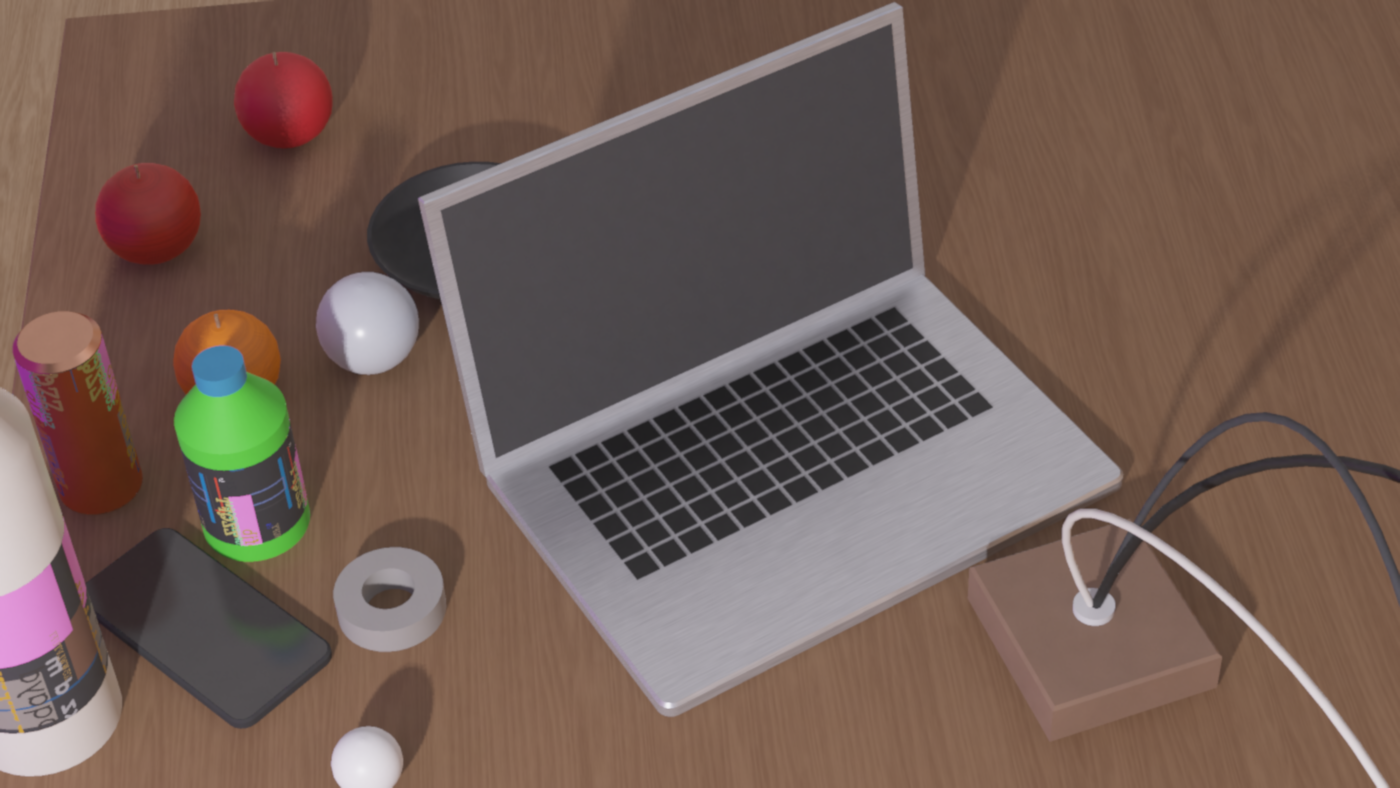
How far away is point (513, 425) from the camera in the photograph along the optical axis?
156.7cm

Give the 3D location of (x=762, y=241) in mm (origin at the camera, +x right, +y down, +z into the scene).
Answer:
(40, -97, 1600)

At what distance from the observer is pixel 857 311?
5.464 ft

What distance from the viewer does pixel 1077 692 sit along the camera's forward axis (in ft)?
4.631

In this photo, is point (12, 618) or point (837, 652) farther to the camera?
point (837, 652)

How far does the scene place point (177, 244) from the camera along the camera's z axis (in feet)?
5.634

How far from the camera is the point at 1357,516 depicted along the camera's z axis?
1.537 meters

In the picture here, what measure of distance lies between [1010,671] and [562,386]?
1.096 ft

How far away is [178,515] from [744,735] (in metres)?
0.398

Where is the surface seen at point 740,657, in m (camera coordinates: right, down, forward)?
(0.024, 0.154, 1.464)

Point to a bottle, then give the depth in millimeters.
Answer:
[241, 459], 1484 millimeters

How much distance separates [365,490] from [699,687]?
274 mm

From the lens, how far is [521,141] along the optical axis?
1.823 meters

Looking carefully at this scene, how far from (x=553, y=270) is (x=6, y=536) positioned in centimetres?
37.9

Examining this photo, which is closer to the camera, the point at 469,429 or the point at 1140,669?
the point at 1140,669

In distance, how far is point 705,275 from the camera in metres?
1.589

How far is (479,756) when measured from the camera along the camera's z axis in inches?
56.55
